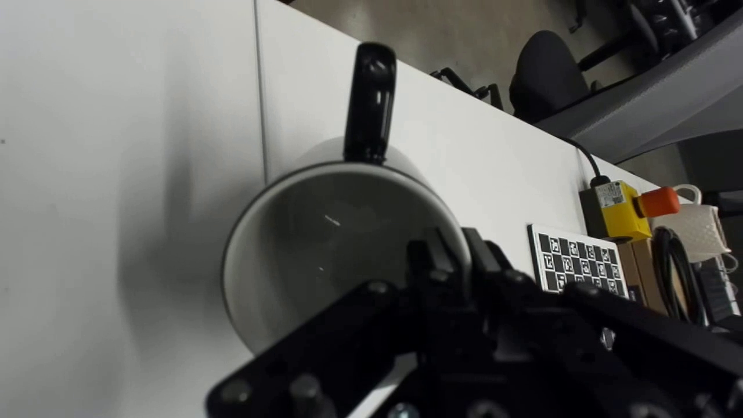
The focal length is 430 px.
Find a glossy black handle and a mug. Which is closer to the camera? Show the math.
Glossy black handle: at (375, 67), depth ≈ 14.1 cm
Mug: at (323, 231), depth ≈ 21.0 cm
Compare the depths: 14.1 < 21.0
Answer: glossy black handle
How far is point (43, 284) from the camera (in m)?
0.160
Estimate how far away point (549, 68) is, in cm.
131.8
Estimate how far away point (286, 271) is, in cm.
19.5
